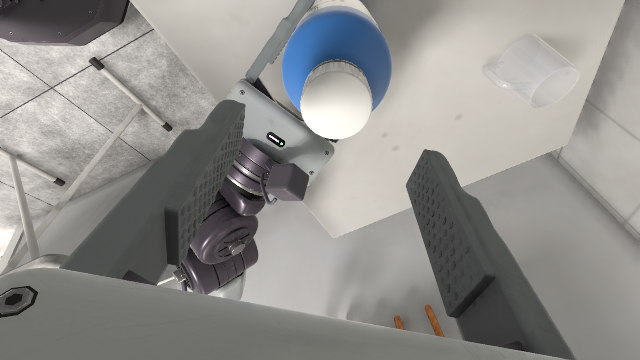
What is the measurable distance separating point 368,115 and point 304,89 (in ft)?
0.125

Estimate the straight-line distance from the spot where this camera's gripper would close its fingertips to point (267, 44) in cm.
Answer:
16.4

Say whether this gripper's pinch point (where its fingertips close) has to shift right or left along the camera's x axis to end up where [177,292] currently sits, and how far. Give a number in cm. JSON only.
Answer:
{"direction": "left", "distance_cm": 2.7}

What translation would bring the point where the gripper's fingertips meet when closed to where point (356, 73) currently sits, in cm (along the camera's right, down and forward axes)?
(1.4, -4.0, 2.1)

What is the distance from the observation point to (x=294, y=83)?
0.205 metres

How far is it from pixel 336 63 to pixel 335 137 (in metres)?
0.041

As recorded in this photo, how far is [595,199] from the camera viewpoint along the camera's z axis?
705 millimetres

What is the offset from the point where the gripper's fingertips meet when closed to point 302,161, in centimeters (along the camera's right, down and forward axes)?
(-2.2, 0.0, 15.0)

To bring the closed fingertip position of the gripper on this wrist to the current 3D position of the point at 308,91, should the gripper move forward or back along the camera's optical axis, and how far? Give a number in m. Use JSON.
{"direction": "forward", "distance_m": 0.019}

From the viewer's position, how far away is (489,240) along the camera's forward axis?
0.309ft

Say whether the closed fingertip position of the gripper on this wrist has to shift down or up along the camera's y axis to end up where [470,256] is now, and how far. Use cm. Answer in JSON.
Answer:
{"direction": "down", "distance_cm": 4.0}

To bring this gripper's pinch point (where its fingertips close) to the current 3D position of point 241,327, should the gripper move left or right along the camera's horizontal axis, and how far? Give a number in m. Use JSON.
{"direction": "left", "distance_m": 0.016}

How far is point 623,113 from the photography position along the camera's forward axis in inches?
21.34

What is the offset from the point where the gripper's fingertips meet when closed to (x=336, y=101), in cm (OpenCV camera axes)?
(0.3, -2.5, 2.2)

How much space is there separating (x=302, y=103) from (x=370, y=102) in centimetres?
3.7

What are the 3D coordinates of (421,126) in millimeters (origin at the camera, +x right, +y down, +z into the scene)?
(169, -89, 512)

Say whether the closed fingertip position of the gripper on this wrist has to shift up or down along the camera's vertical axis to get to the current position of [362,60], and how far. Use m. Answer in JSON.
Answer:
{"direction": "up", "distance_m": 0.055}

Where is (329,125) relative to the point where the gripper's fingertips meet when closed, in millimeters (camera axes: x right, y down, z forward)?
(0, -14, 30)

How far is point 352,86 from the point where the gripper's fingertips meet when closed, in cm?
3.8

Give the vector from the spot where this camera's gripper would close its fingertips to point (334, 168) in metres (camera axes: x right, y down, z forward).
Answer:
(0.020, -0.003, 0.399)
